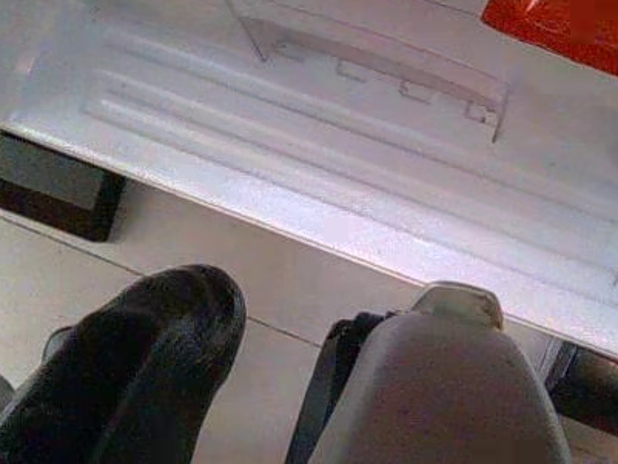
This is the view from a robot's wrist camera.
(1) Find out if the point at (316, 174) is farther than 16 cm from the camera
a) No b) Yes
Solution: b
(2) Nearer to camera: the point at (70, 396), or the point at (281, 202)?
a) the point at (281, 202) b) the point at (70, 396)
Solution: b
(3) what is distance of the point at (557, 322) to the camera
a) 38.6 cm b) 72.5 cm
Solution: a
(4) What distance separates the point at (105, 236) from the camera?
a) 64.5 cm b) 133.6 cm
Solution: a
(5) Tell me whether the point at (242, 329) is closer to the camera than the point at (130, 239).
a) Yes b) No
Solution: a
